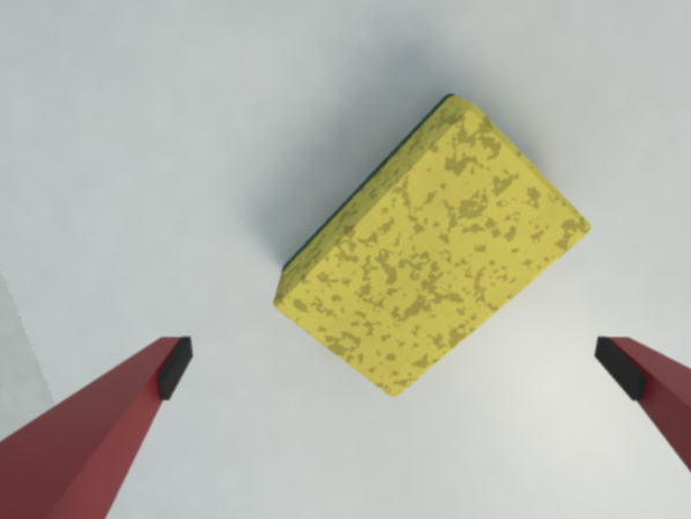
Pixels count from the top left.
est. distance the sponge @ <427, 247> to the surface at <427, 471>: 13.2 centimeters
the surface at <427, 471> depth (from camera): 24.5 centimeters
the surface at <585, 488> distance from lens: 24.9 centimeters
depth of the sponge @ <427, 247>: 16.6 centimeters
